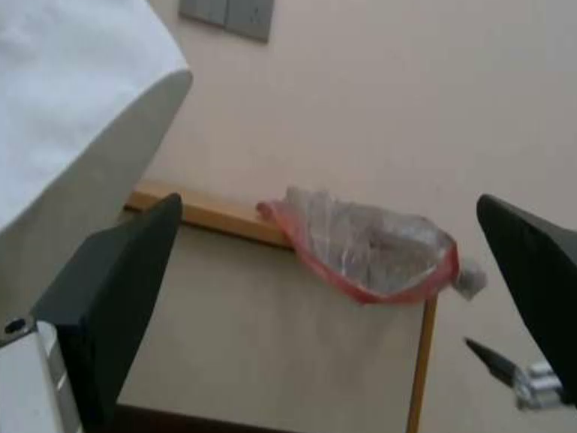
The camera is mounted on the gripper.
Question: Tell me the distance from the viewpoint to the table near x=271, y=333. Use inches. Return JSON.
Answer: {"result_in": 15.5}

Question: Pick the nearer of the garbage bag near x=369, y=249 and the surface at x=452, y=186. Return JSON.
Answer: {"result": "garbage bag near x=369, y=249"}

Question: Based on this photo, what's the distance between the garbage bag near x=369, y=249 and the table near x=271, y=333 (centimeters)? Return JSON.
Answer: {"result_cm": 12.4}

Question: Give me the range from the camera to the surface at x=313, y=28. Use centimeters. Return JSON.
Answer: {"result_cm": 71.9}

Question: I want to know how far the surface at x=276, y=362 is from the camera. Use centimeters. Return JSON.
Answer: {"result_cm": 39.7}

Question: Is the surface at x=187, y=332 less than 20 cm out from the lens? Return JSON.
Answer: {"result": false}

